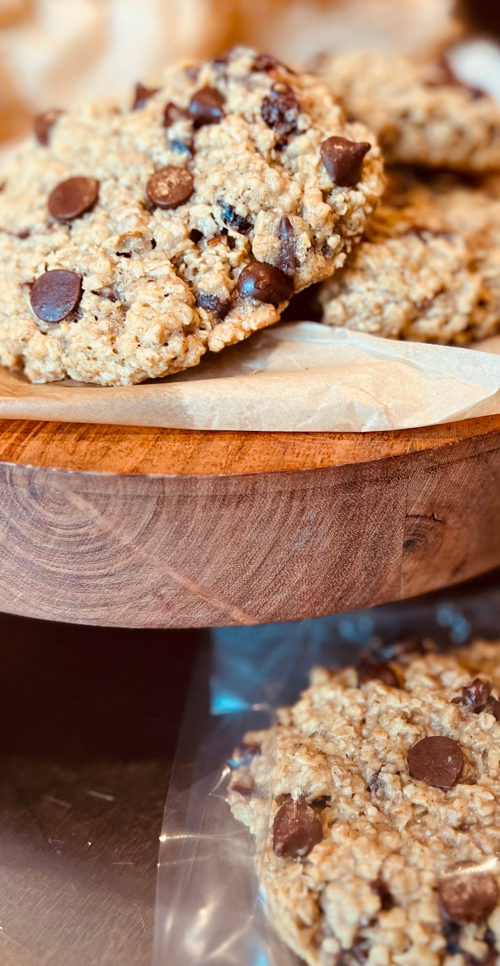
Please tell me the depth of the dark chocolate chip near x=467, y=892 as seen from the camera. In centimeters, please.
19.3
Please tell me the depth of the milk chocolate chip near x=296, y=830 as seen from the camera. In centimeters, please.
20.6
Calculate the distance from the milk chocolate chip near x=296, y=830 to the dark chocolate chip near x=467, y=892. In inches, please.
1.3
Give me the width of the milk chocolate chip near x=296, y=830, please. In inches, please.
0.4
